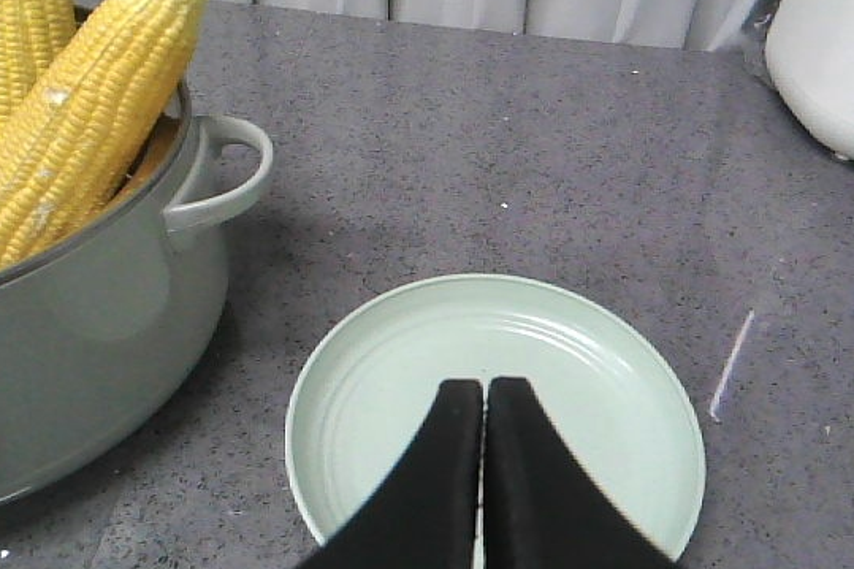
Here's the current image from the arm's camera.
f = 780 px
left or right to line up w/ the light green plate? Right
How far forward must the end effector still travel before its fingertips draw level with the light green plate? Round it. 0.25 m
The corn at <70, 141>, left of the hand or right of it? Left
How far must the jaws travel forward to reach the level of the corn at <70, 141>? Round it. 0.22 m
